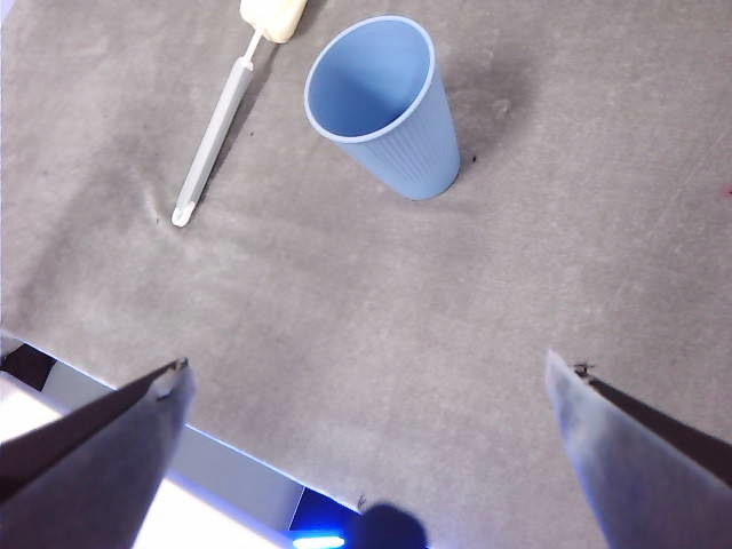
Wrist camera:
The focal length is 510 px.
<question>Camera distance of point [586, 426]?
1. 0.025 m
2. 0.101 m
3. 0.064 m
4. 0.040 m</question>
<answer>2</answer>
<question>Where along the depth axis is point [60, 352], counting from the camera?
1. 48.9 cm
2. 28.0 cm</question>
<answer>1</answer>
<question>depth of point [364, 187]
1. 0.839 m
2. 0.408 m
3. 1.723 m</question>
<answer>2</answer>
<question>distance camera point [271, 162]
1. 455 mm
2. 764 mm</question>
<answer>1</answer>
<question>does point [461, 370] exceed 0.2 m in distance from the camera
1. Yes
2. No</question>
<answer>1</answer>
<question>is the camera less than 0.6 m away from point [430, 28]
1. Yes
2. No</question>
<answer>1</answer>
